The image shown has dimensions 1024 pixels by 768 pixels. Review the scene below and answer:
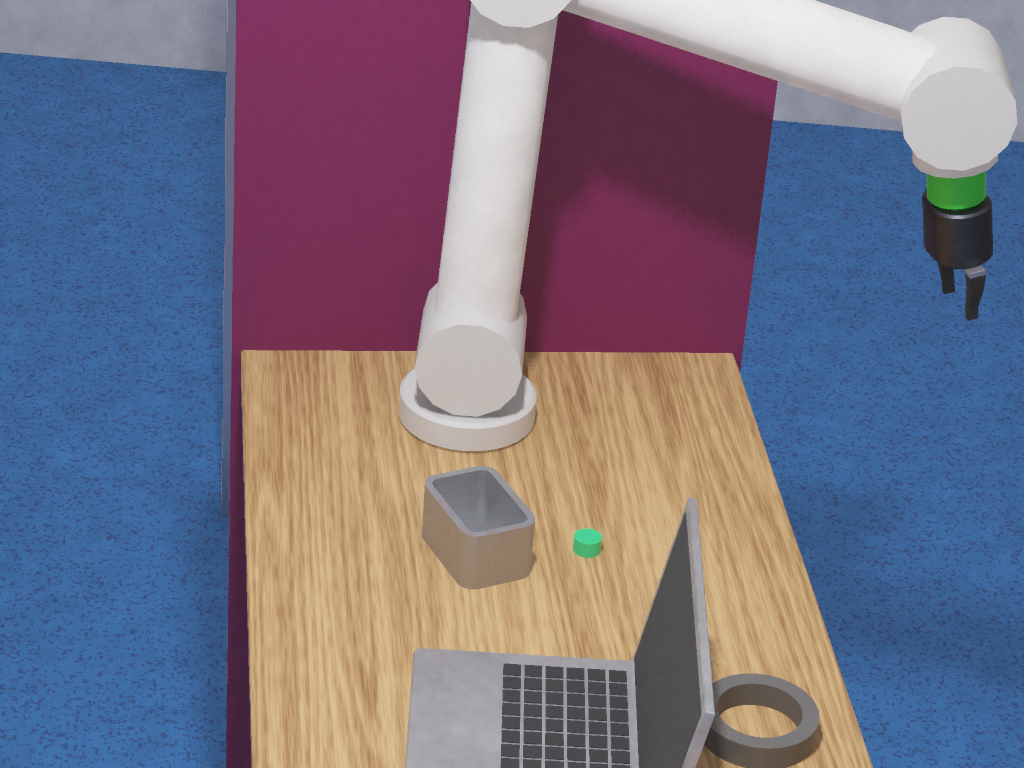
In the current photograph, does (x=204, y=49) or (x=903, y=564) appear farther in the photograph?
(x=204, y=49)

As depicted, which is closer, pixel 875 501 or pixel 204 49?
pixel 875 501

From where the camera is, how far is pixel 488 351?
2638 mm

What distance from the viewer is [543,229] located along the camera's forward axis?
2.79m

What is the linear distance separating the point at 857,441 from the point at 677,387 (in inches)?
68.57

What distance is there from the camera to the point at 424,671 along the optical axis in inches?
92.66

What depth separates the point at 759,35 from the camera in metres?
2.46

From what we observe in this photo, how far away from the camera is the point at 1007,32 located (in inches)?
215.33

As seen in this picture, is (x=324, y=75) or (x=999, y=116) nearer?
(x=999, y=116)

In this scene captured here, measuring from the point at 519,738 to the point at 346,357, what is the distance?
0.68 metres

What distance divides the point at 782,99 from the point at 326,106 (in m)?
3.00

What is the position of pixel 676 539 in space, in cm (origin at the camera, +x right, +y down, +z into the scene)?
(14.4, 13.6, 230.5)

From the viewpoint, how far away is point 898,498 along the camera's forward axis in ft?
14.35

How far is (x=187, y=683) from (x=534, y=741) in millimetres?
1627

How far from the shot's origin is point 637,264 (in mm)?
2829

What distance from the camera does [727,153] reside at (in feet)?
9.09

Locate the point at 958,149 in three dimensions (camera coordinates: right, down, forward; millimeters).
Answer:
(421, -221, 2489)

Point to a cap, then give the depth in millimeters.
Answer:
(587, 543), 2536 millimeters
